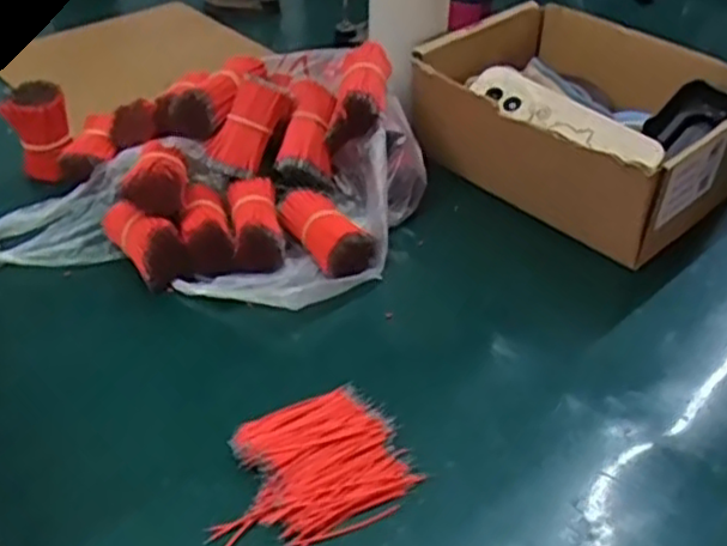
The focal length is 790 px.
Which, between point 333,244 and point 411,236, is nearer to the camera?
point 333,244

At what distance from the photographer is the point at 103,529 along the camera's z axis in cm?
37.5

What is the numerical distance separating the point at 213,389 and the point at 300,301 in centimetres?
7.7

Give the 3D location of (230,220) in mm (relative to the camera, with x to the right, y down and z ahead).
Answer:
(-88, -35, 524)

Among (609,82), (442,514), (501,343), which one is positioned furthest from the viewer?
(609,82)

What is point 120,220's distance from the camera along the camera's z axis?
521mm

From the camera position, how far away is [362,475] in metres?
0.39

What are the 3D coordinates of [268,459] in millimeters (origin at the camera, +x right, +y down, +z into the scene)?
(-47, 93, 392)

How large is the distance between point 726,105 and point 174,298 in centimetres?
41.9

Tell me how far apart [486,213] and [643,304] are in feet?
0.46

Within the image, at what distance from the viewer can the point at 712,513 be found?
15.05 inches

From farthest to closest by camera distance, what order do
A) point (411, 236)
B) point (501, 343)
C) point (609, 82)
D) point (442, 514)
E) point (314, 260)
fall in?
point (609, 82) → point (411, 236) → point (314, 260) → point (501, 343) → point (442, 514)

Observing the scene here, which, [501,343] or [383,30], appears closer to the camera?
[501,343]

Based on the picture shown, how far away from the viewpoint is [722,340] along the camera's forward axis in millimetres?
484

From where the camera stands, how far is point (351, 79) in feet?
1.82

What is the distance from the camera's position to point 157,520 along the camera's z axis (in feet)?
1.24

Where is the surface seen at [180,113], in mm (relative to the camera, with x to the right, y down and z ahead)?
(-126, -110, 547)

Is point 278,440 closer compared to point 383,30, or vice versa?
point 278,440

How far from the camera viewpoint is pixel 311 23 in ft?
3.27

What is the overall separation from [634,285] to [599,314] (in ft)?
0.14

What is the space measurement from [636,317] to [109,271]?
342 mm

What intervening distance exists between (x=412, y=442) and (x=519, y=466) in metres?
0.06

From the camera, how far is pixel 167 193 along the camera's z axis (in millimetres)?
496
